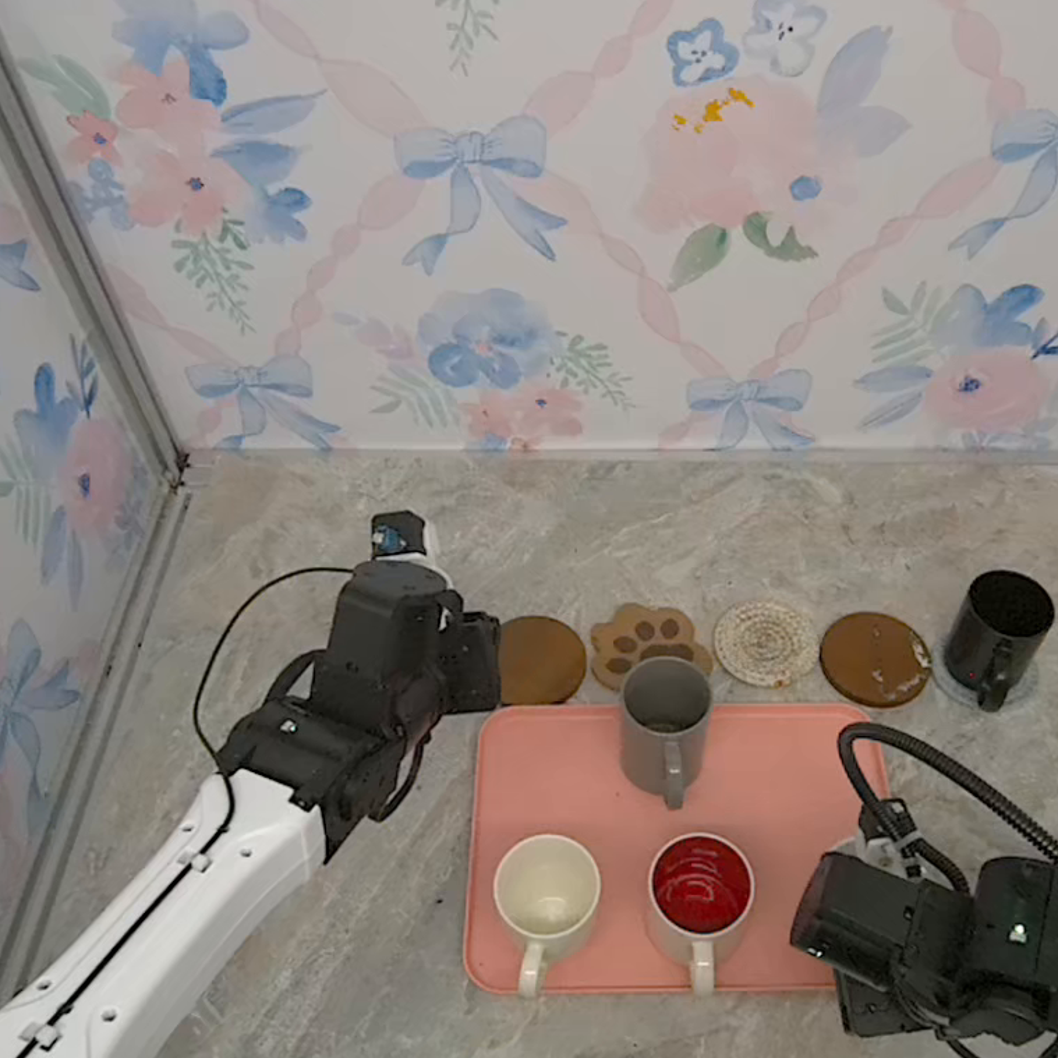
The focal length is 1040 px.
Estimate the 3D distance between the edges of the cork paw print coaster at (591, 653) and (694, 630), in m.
0.108
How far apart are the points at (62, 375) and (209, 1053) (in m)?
0.666
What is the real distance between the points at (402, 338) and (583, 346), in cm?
19.8
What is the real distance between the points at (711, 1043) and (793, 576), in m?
0.489
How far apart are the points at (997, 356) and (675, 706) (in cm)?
57.7
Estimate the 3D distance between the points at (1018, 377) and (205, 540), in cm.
93.5
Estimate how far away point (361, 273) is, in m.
1.076
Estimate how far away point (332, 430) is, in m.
1.238
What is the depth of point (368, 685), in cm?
60.3
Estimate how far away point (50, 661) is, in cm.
102.1
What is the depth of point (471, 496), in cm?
119.6
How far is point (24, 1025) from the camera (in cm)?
43.0
